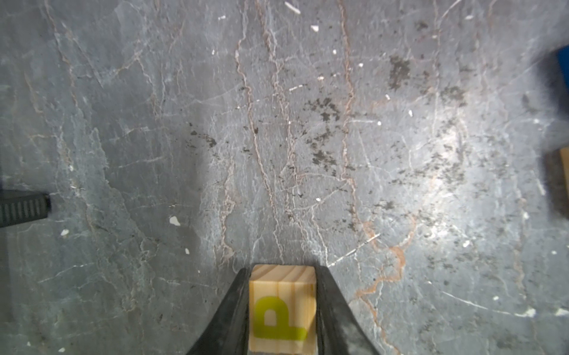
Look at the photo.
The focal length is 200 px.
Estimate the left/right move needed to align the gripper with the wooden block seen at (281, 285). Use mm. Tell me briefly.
Roughly 1 mm to the left for the wooden block seen at (281, 285).
